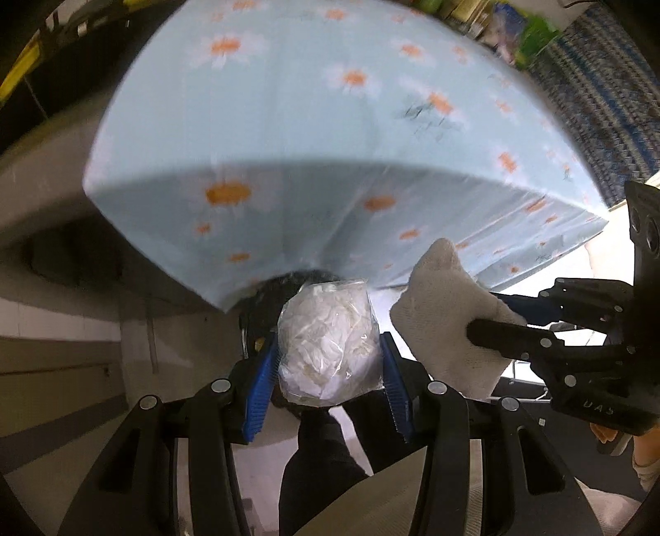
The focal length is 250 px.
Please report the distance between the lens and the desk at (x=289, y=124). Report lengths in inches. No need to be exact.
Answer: 5 inches
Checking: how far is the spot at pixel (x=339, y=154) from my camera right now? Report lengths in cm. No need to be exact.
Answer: 12 centimetres
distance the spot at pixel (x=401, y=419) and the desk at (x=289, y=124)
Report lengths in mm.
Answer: 141 millimetres
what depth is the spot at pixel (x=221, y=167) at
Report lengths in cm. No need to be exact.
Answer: 10 centimetres
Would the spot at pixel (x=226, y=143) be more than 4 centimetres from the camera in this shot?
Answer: yes
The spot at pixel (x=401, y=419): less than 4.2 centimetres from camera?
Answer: no
